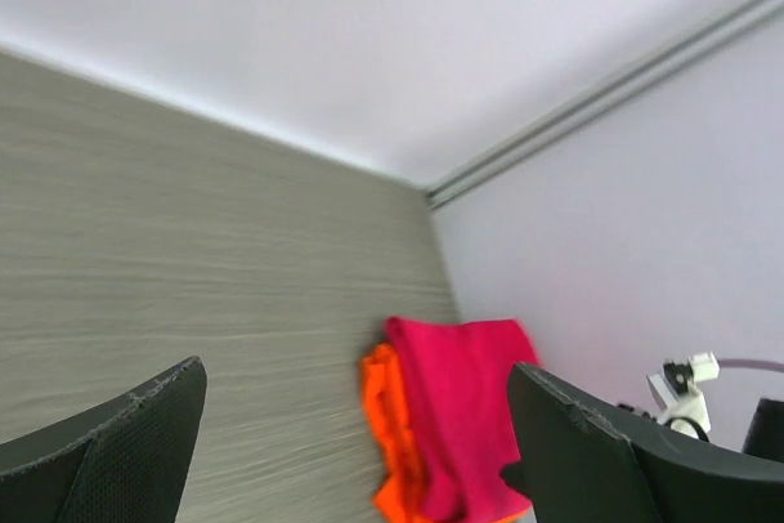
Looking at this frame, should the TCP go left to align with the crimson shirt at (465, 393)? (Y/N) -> N
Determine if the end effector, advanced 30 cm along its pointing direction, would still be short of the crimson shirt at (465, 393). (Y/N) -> N
